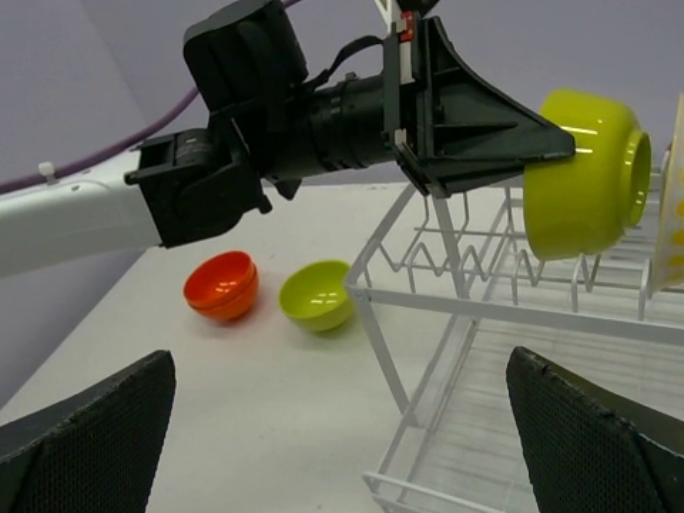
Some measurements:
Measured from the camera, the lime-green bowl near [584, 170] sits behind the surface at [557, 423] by 20.8 cm.
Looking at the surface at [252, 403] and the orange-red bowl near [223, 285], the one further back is the orange-red bowl near [223, 285].
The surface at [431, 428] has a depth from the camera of 58.9 cm.
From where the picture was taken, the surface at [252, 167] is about 38.3 cm away.
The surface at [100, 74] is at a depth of 107.2 cm.
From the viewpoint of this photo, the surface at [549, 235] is 33.8 cm away.
